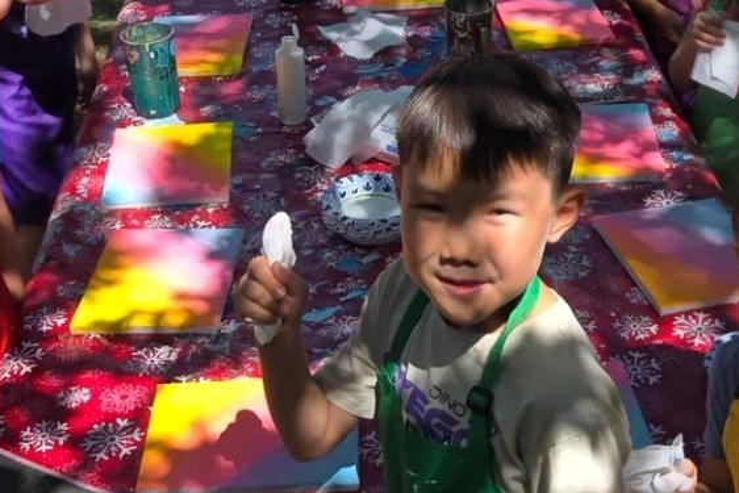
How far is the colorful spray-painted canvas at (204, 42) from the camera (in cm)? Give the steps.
Opposite edges: (158, 18), (251, 18)
True size ≈ 28.1 cm
Size in pixels = 251 − 158 = 93 px
Focal length ≈ 1300 px
Depth = focal length × true size ÷ size in pixels = 1300 × 28.1 ÷ 93 = 392.8 cm
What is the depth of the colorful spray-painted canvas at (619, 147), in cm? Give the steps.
Opposite edges: (572, 169), (666, 169)
True size ≈ 24.0 cm
Size in pixels = 666 − 572 = 94 px
Depth = focal length × true size ÷ size in pixels = 1300 × 24.0 ÷ 94 = 331.9 cm
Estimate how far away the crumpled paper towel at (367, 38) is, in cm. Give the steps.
Opposite edges: (337, 47), (403, 18)
True size ≈ 21.5 cm
Size in pixels = √((403 − 337)² + (47 − 18)²) = 72 px
Depth = focal length × true size ÷ size in pixels = 1300 × 21.5 ÷ 72 = 388.2 cm
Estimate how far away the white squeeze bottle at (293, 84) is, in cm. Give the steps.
Opposite edges: (289, 34), (293, 126)
True size ≈ 24.1 cm
Size in pixels = √((293 − 289)² + (126 − 34)²) = 92 px
Depth = focal length × true size ÷ size in pixels = 1300 × 24.1 ÷ 92 = 340.5 cm
